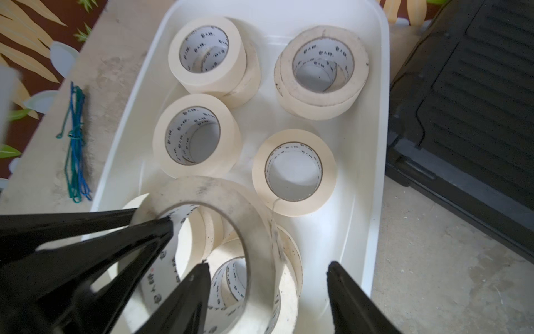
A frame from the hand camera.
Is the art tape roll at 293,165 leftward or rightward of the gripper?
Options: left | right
right
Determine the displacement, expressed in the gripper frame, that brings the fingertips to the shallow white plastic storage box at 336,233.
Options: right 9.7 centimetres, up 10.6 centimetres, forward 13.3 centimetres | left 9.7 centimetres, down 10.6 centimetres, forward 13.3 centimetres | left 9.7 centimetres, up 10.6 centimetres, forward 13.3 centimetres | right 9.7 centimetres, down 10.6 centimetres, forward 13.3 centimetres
right 9.7 centimetres, down 10.6 centimetres, forward 13.3 centimetres
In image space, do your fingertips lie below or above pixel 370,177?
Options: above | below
below
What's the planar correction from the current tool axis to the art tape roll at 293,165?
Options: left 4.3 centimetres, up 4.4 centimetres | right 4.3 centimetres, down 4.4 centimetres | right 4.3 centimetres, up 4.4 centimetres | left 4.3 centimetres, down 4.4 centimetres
right 4.3 centimetres, down 4.4 centimetres
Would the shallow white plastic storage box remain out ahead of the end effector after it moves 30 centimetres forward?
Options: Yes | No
No
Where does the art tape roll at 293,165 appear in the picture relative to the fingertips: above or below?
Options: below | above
above
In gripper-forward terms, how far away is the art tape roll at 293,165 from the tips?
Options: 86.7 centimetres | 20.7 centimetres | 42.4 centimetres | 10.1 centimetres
20.7 centimetres
